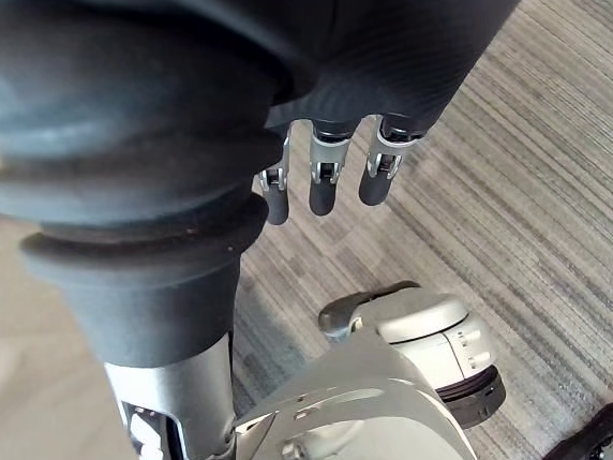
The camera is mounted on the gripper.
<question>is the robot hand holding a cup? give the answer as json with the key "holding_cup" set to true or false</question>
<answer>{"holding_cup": false}</answer>
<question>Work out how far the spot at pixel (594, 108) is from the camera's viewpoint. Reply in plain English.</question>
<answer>About 0.535 m.</answer>
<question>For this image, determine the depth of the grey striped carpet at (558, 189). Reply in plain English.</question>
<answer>I'd say 0.535 m.</answer>
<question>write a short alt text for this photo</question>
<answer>a robotic hand with black and silver fingers hangs over a grey streaked floor, with white and black robot parts below.</answer>
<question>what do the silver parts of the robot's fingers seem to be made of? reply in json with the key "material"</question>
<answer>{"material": "metal"}</answer>
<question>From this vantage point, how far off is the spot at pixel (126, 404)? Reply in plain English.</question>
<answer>About 0.072 m.</answer>
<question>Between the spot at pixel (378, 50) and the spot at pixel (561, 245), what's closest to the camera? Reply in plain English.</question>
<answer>The spot at pixel (378, 50) is nearer.</answer>
